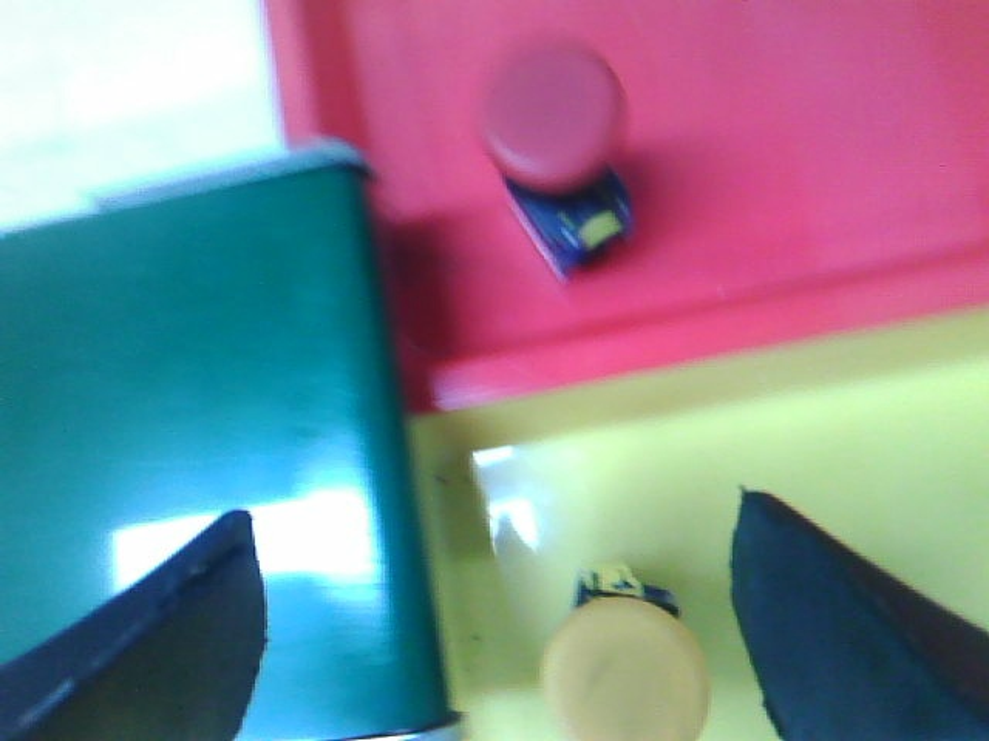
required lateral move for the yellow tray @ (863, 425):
right
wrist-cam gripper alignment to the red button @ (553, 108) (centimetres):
right: 1; up: 6
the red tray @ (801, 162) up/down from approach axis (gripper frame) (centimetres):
up: 4
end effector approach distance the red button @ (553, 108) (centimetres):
10
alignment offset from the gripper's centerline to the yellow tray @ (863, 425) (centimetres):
right: 12; down: 4
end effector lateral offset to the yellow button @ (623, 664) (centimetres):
right: 3
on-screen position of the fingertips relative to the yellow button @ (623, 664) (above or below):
above
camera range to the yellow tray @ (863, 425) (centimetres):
25
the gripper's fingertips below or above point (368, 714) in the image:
above
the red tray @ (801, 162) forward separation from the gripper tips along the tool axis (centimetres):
17
